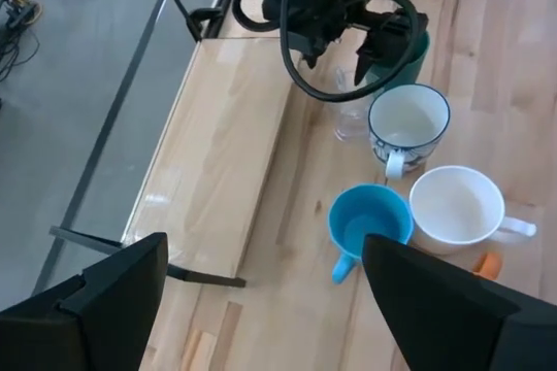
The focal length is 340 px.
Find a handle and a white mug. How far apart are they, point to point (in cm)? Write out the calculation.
Handle: at (520, 231), depth ~ 32.9 cm
White mug: at (456, 199), depth ~ 35.9 cm
Difference across the image ~ 5.5 cm
Depth difference = 35.9 - 32.9 = 3.0 cm
Straight-line distance = sqrt(difference across the image**2 + depth difference**2) = sqrt(5.5**2 + 3.0**2) = 6.3 cm
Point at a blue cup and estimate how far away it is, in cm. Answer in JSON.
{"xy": [369, 210], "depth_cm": 43.2}
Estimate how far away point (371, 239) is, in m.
0.103
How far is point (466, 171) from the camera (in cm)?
35.1
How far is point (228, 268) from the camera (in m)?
0.454
